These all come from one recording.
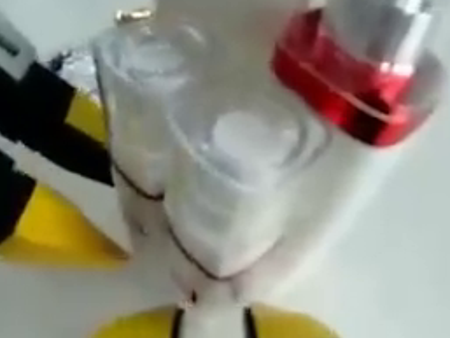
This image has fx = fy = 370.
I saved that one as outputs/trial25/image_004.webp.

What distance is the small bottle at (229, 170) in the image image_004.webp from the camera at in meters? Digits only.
0.068
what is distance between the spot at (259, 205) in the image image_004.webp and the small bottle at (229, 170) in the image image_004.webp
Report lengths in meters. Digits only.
0.011
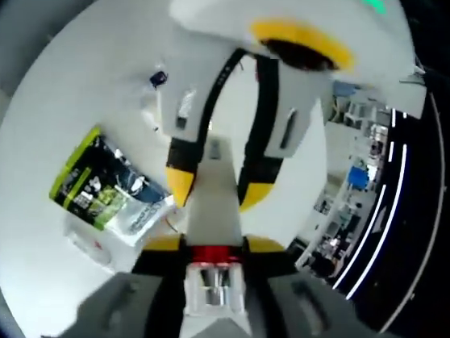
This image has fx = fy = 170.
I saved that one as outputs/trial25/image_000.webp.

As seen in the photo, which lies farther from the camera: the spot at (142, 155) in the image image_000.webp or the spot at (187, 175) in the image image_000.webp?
spot at (142, 155) in the image image_000.webp
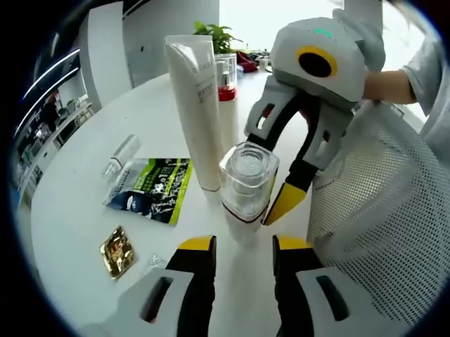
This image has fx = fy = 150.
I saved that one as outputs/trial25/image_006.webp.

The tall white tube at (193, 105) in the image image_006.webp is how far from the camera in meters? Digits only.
0.091
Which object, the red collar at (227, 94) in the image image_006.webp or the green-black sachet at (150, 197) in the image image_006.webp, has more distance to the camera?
green-black sachet
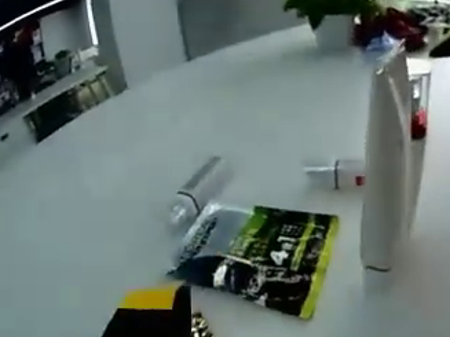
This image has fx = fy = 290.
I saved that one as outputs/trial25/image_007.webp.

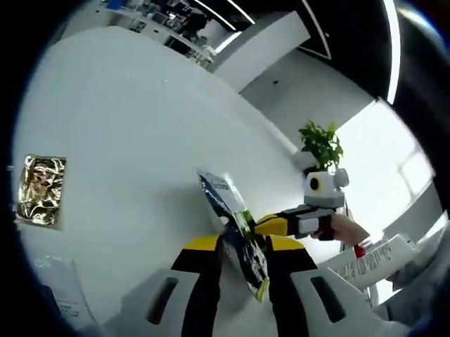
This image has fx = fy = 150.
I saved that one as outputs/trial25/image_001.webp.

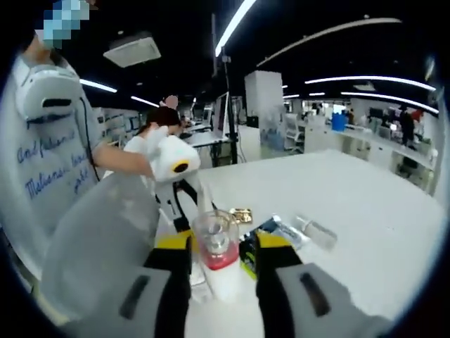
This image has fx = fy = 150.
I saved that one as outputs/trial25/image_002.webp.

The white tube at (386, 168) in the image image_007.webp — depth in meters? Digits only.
0.135
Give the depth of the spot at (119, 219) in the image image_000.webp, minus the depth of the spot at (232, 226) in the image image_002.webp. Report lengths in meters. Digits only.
0.079
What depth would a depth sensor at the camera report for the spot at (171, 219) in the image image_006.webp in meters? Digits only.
0.174
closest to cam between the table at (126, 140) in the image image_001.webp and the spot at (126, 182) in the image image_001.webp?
spot at (126, 182) in the image image_001.webp
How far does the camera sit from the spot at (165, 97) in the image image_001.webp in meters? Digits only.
0.246
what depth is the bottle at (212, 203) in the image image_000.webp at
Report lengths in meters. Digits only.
0.120
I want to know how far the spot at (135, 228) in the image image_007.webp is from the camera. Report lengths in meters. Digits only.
0.364
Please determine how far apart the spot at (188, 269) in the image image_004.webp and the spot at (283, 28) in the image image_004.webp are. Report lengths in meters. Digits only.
0.070
